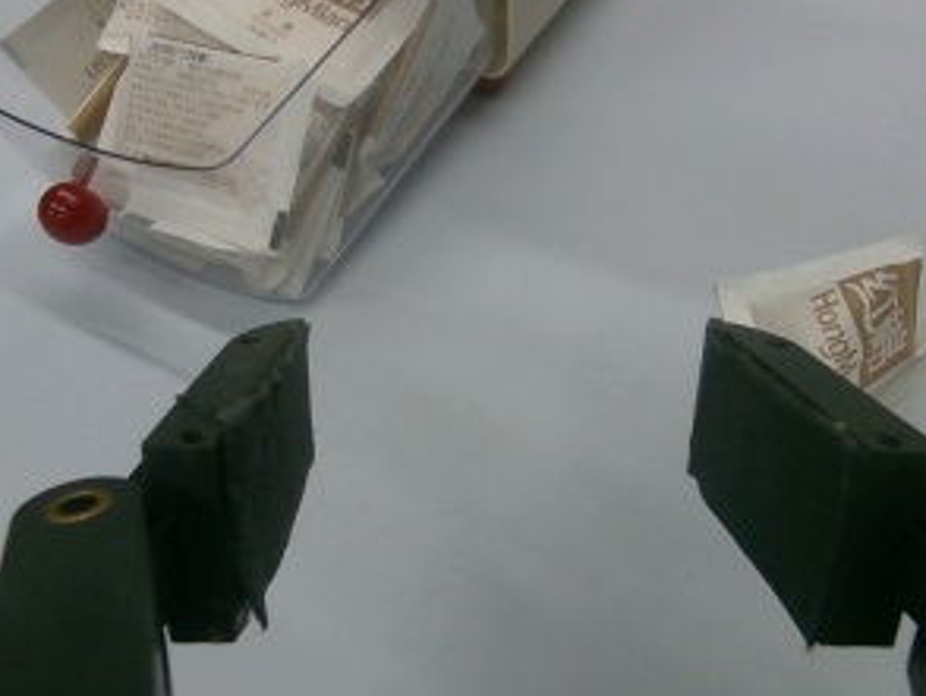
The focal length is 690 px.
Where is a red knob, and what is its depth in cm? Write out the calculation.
Pixel: (70, 209)
Opposite edges: (72, 184), (72, 244)
Size in pixels = 244 - 184 = 60 px
Actual size: about 1.6 cm
Depth = focal length * actual size / size in pixels = 690 * 1.6 / 60 = 18.4 cm
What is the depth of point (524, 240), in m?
0.212
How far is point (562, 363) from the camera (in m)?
0.183
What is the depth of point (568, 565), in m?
0.150
